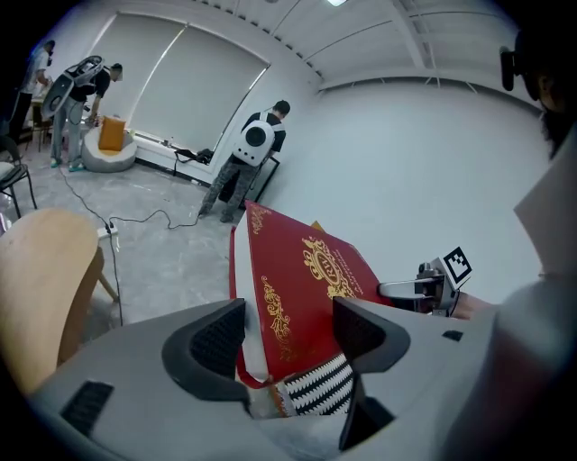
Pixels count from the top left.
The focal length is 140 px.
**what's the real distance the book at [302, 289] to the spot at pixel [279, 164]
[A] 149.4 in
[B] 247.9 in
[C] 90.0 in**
[C] 90.0 in

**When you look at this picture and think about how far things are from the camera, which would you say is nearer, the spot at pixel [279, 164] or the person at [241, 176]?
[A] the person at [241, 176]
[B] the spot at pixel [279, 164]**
[A] the person at [241, 176]

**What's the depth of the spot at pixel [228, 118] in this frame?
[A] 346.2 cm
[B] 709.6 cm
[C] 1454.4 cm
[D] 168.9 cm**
[D] 168.9 cm

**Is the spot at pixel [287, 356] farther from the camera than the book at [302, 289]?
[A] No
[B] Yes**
[A] No

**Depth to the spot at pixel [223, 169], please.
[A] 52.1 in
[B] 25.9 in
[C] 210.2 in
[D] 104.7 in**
[A] 52.1 in

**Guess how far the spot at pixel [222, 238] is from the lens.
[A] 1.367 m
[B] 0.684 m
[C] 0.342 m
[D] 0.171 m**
[A] 1.367 m

